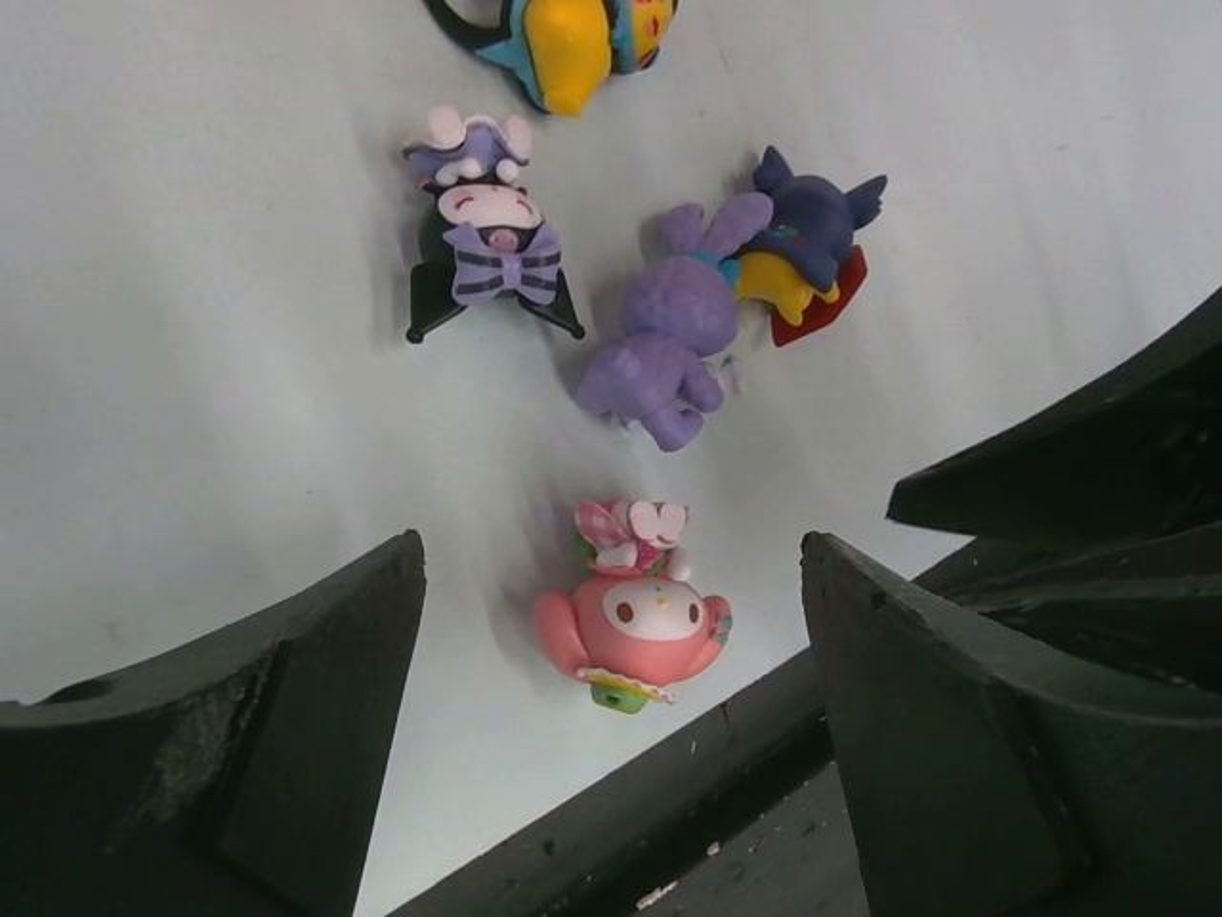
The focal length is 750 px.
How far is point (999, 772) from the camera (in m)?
0.073
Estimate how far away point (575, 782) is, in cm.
22.7
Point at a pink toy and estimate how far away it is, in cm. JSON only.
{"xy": [638, 635], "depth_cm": 20.0}
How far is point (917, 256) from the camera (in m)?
0.331
